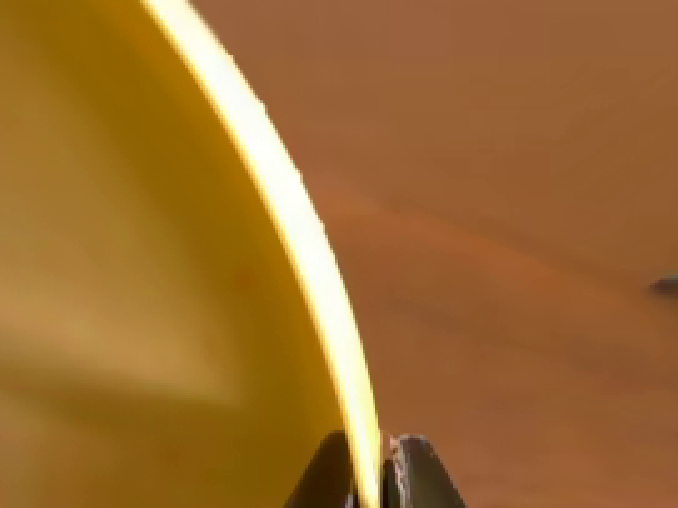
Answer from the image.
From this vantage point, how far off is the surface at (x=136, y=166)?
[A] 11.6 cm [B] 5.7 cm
[A] 11.6 cm
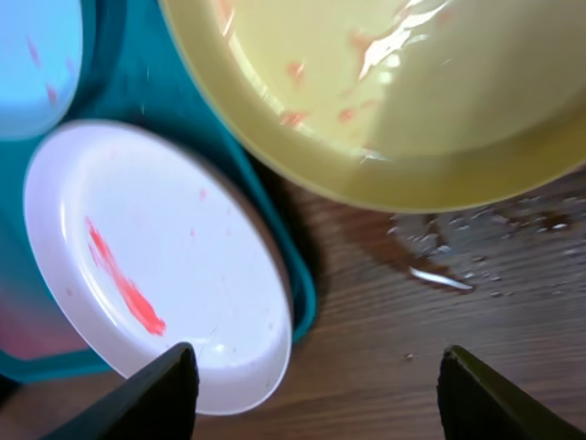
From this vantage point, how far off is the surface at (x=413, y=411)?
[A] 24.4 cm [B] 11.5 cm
[A] 24.4 cm
